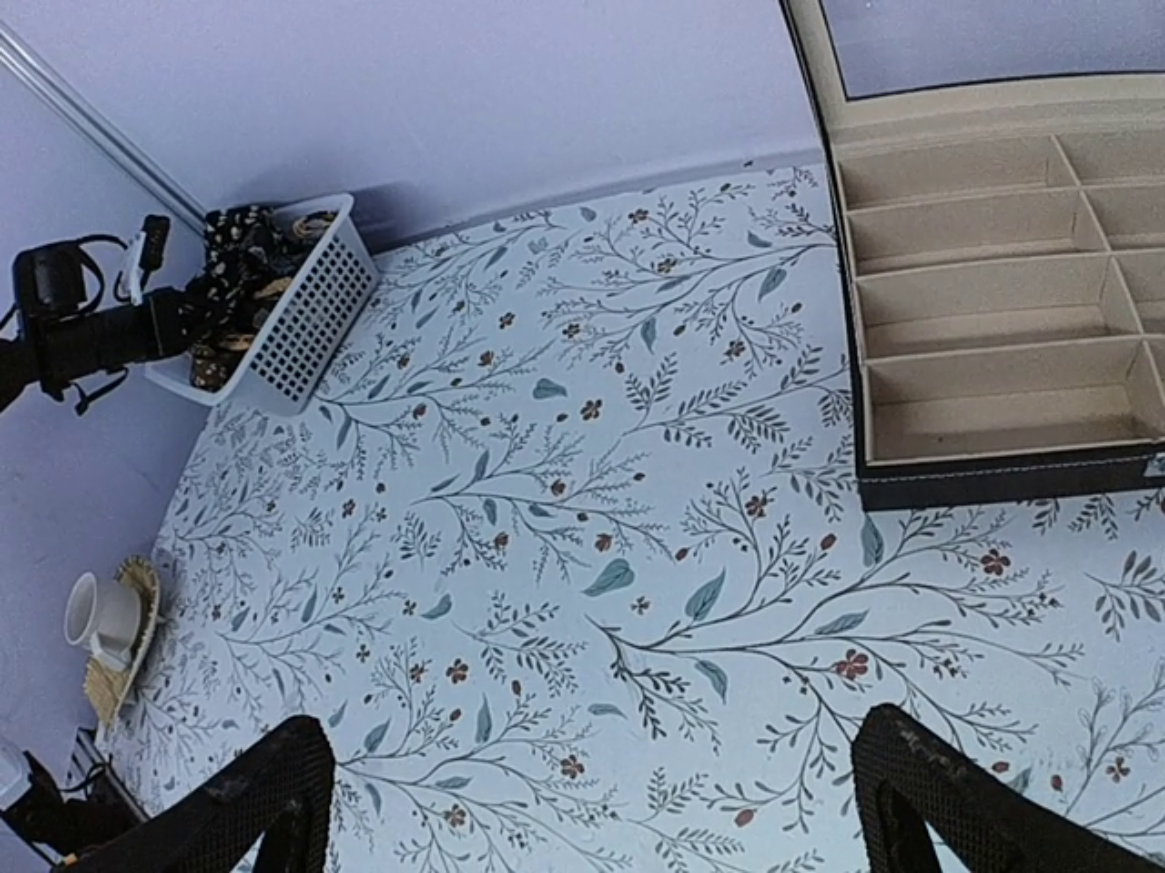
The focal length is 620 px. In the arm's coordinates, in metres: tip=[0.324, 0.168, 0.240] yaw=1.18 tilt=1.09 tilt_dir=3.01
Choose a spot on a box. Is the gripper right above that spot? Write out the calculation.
Box: at (1002, 204)
Going straight down, the gripper lands at: (806, 764)
Gap right in the picture ≈ 0.200 m
Gap up in the picture ≈ 0.275 m
Picture right, in the arm's axes = (cos(yaw), sin(yaw)) = (cos(1.18), sin(1.18)) = (0.381, 0.925)
Picture up, in the arm's axes = (-sin(yaw), cos(yaw)) = (-0.925, 0.381)
Move = gap right · picture right + gap up · picture up = 0.200 · (0.381, 0.925) + 0.275 · (-0.925, 0.381) = (-0.178, 0.290) m
Goal = tip + move = (0.324, 0.168) + (-0.178, 0.290) = (0.146, 0.458) m
Length of the move = √((-0.178)² + 0.290²) = 0.340 m
Lined up (within 0.02 m)? 0.340 ≥ 0.02, so no
